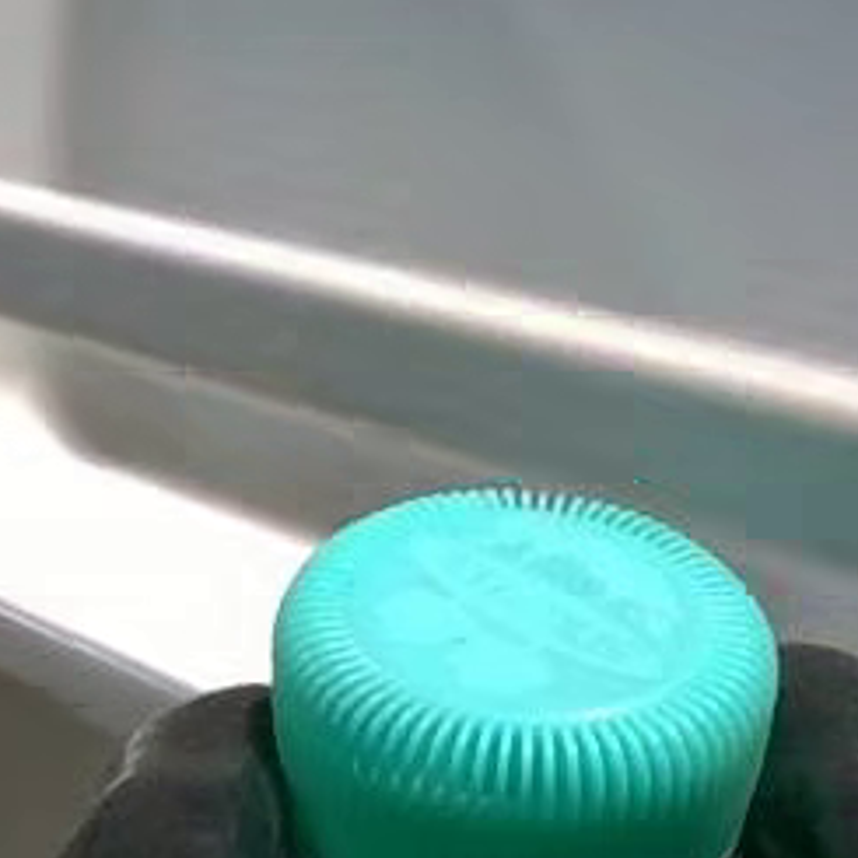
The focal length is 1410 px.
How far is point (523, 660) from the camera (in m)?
0.078
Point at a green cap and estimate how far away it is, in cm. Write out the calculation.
Location: (523, 702)
Edge pixels: (278, 735), (765, 735)
Apparent span = 765 − 278 = 487 px
Physical span ≈ 2.7 cm
Distance = focal length × physical span / apparent span = 1410 × 2.7 / 487 = 7.8 cm
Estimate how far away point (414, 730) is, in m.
0.074
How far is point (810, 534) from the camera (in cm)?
8.9
